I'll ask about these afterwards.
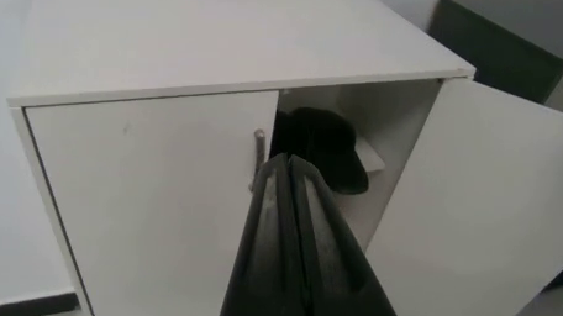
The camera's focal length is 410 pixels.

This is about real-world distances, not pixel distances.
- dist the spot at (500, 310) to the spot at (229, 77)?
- 16.9 inches.
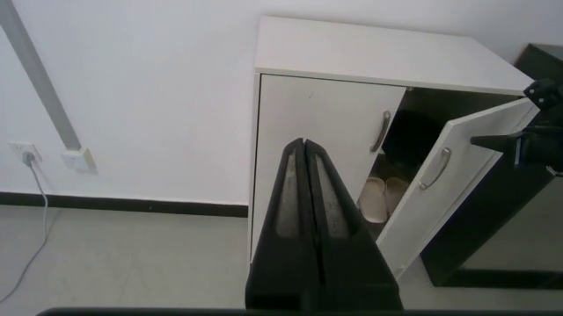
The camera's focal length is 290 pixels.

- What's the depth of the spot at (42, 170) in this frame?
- 27.1 inches.
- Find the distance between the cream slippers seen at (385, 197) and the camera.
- 23.1 inches.
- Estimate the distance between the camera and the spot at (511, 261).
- 25.5 inches.
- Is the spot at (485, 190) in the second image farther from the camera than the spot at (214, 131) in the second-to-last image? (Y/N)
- Y.
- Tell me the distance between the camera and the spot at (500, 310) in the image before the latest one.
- 19.3 inches.
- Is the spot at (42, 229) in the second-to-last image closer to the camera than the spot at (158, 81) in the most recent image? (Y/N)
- N.
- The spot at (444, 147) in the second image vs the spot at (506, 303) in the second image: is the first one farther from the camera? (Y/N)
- N.
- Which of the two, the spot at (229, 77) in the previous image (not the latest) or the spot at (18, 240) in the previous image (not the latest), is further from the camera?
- The spot at (18, 240) in the previous image (not the latest).
